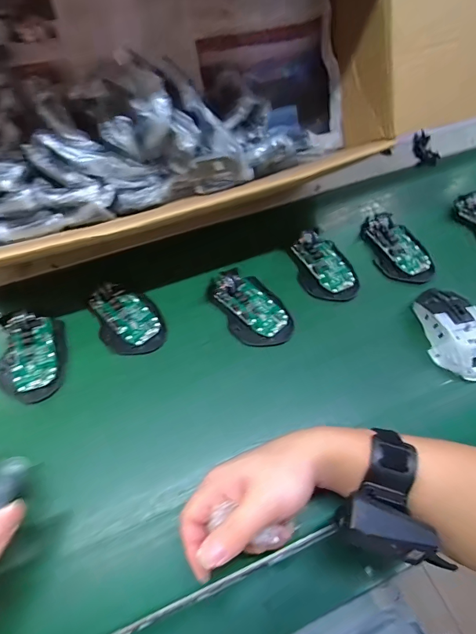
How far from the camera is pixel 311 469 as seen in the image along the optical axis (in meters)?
0.30

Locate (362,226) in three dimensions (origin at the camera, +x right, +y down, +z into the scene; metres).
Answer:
(0.170, -0.124, 0.537)

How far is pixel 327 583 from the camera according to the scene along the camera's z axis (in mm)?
318

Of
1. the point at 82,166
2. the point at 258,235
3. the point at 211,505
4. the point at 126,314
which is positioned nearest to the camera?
the point at 211,505

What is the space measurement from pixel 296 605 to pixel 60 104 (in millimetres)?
529

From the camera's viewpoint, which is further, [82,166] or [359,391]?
[359,391]

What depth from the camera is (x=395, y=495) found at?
0.30 metres

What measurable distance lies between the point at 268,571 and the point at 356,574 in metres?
0.08

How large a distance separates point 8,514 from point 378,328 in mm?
430

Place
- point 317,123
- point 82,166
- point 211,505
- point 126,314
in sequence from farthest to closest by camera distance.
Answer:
point 317,123 > point 126,314 > point 82,166 > point 211,505

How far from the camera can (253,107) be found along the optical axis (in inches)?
18.64

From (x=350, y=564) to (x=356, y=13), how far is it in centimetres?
54.5

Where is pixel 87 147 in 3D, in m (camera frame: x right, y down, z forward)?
(-0.160, -0.178, 0.403)

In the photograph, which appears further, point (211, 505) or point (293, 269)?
point (293, 269)

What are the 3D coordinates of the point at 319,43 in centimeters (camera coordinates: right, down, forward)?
(9.9, -33.4, 48.8)

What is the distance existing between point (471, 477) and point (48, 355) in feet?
1.36

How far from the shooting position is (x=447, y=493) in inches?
11.75

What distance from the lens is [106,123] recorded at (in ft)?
1.31

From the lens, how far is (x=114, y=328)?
0.44m

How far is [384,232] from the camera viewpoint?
20.65 inches

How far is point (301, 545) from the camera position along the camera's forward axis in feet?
1.07

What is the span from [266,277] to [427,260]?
20.9 centimetres

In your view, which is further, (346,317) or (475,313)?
(346,317)
